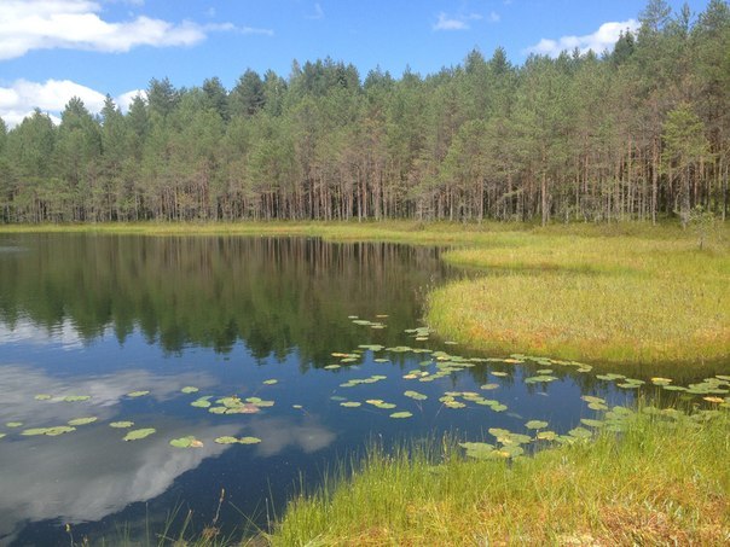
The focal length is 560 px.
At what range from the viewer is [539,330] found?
1919cm

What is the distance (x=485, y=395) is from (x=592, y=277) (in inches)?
694

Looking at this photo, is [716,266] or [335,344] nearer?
[335,344]

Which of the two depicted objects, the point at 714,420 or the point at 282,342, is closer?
the point at 714,420

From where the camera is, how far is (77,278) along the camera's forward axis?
38500mm

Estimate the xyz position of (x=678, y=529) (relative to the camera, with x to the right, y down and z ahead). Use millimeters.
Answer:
(3361, 2746, 6027)

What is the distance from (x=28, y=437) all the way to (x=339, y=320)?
13840 millimetres

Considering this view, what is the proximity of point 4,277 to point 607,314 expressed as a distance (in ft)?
126

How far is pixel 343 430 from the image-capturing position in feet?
39.9

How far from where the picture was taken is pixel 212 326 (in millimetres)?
23859

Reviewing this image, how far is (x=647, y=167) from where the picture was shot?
71.6 meters

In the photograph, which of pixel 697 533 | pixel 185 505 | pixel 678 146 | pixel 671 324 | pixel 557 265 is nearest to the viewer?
pixel 697 533

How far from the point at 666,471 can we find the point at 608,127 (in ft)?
221

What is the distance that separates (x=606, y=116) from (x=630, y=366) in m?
62.0

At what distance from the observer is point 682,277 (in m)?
26.8

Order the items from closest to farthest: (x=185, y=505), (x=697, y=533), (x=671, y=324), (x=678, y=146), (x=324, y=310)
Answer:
(x=697, y=533) → (x=185, y=505) → (x=671, y=324) → (x=324, y=310) → (x=678, y=146)

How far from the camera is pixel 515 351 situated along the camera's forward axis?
60.1 feet

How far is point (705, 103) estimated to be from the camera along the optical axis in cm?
5925

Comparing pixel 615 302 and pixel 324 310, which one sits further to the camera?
pixel 324 310

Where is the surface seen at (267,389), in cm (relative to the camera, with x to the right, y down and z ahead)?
(-266, 317, 1537)

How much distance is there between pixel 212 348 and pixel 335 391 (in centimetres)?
698

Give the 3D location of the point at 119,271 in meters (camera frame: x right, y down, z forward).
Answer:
(-18.56, -0.18, 42.44)

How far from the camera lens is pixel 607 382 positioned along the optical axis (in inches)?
600
